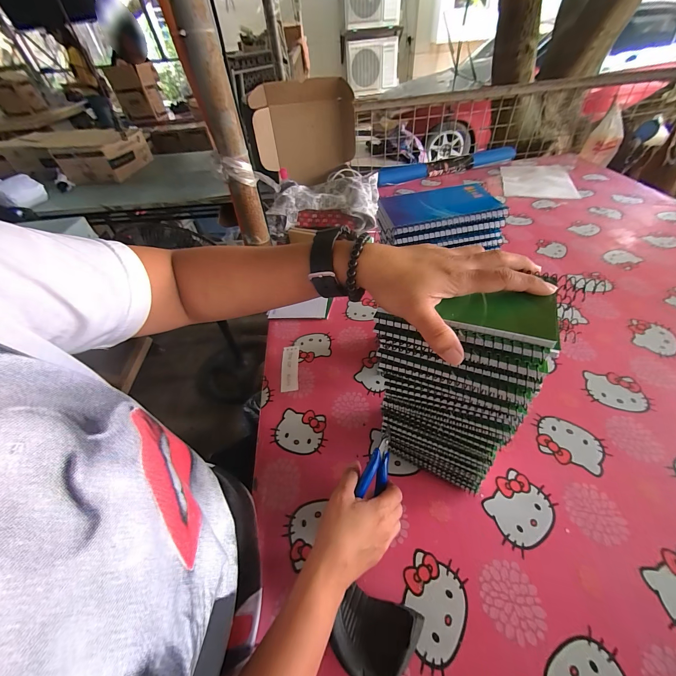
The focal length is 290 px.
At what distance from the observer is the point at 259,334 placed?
5.869 ft

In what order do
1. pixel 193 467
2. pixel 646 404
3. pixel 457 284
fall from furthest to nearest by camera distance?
1. pixel 646 404
2. pixel 193 467
3. pixel 457 284

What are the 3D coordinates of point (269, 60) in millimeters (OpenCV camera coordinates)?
(-457, -1848, 1906)

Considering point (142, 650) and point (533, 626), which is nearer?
point (142, 650)

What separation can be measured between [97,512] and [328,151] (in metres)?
1.265

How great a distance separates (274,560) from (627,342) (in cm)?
69.3

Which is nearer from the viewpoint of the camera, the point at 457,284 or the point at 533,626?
the point at 457,284

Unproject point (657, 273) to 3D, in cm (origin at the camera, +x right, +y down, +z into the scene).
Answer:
(72.3, -14.5, 64.7)

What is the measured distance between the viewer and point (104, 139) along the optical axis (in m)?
1.632

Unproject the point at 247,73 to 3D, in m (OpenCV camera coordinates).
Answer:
(-0.583, -1.701, 1.841)

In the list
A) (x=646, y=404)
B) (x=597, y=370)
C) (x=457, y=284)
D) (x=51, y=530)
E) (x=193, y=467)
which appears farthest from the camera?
(x=597, y=370)

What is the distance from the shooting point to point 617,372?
484mm

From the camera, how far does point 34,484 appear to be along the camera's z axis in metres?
0.152

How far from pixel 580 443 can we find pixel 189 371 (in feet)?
5.555

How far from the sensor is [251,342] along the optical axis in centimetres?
168.7

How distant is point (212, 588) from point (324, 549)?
0.101m

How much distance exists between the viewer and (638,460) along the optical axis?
391mm

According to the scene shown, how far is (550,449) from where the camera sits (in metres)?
0.411

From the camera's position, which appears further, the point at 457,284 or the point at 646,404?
the point at 646,404

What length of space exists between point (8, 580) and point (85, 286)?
0.589 ft

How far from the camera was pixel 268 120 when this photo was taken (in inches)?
40.17

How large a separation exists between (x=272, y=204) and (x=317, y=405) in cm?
66.5

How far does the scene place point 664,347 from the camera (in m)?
0.512
